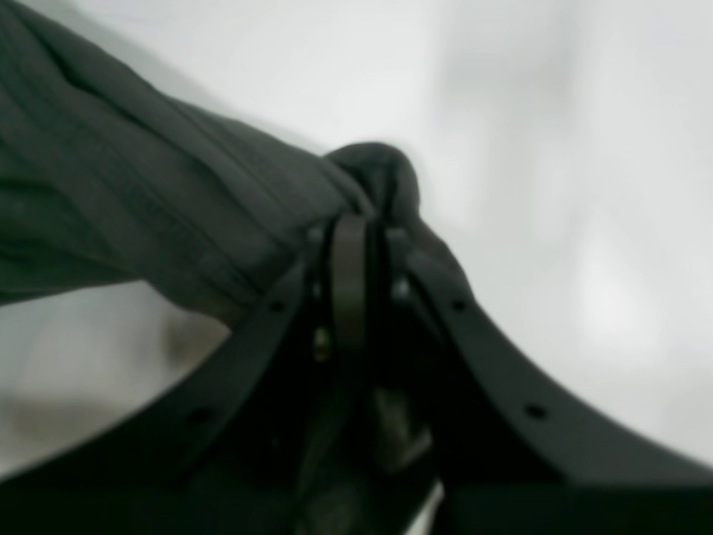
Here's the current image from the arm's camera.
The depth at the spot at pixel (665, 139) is 6in.
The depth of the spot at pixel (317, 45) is 6in.
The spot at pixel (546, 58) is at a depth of 6in.
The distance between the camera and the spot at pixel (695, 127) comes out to 6in.
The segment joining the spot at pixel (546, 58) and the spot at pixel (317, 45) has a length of 3in.
